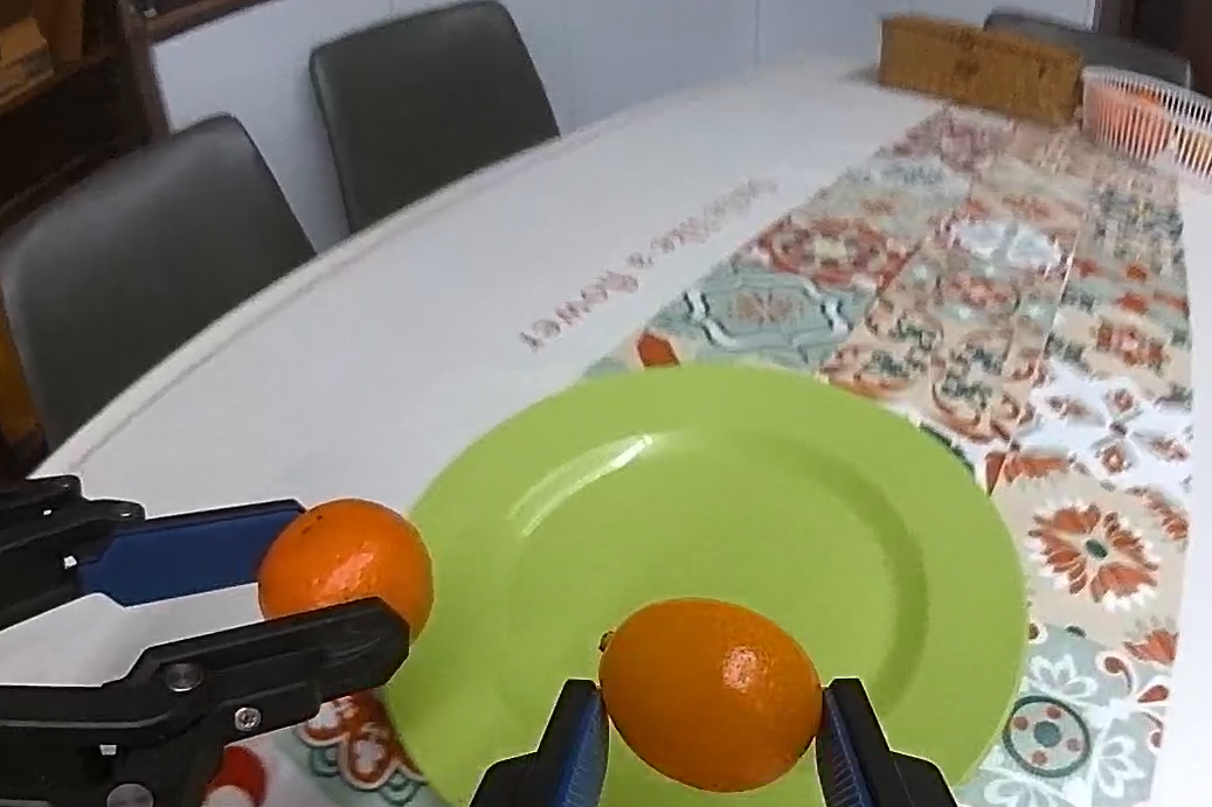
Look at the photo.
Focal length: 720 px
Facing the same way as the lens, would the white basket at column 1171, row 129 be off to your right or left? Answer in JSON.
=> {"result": "right"}
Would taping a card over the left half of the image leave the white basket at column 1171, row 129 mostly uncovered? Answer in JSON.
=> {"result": "yes"}
